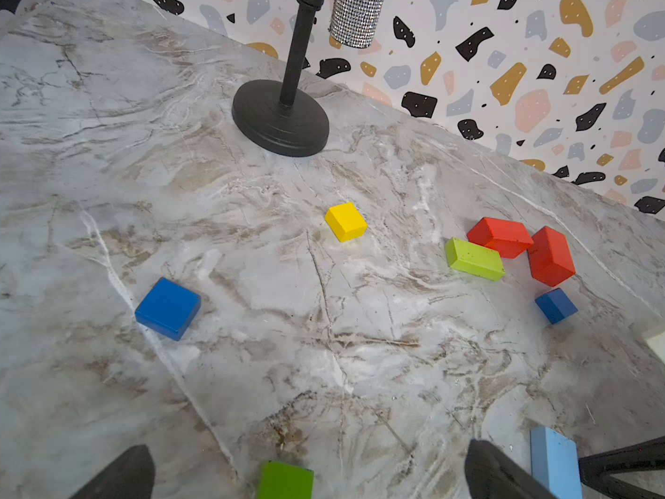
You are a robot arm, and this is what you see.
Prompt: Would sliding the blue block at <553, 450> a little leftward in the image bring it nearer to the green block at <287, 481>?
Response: Yes.

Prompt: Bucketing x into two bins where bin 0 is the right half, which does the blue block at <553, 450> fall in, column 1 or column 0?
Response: Column 0.

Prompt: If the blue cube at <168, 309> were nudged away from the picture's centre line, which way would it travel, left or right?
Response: Left.

